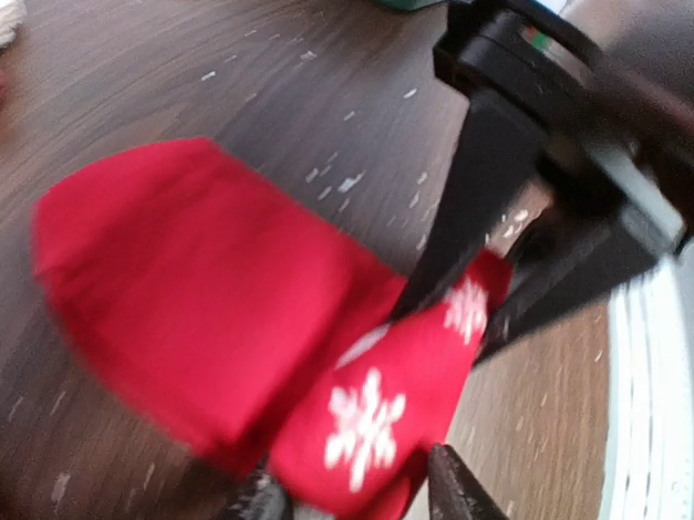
**What's the extra depth of point (562,371) beyond point (311,394)?
a. 7.2 cm b. 32.0 cm c. 3.4 cm d. 15.2 cm**
a

**Which is the more faraway one, point (430,39) or point (541,114)?
a. point (541,114) b. point (430,39)**
b

**Is the distance from the camera to point (102,512) smaller than the distance from the camera to point (345,123)?
a. Yes b. No**
a

**4 cm: is point (354,455) farther than that from the camera?
a. Yes b. No**
a

**How long would a straight line from point (354,455) to point (311,394) be?
a. 1.8 cm b. 6.9 cm c. 3.5 cm d. 13.5 cm**
a

